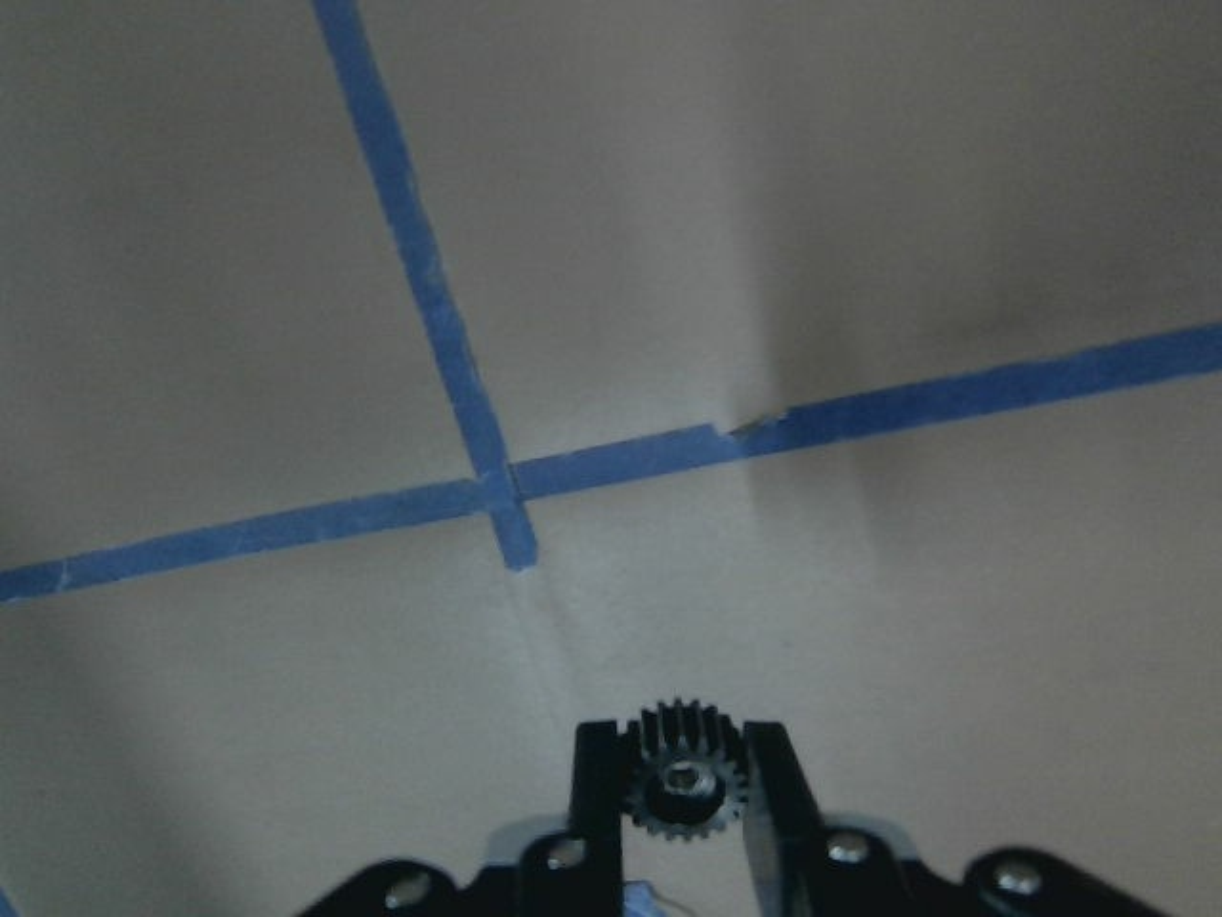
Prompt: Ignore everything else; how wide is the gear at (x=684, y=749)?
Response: 1.8 centimeters

